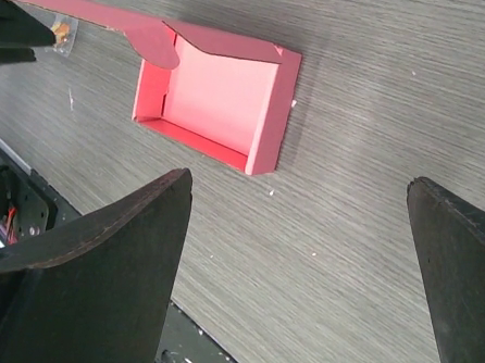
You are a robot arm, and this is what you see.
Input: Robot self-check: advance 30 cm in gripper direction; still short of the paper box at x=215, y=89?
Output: No.
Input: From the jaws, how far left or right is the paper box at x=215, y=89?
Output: Left: 0.064 m.
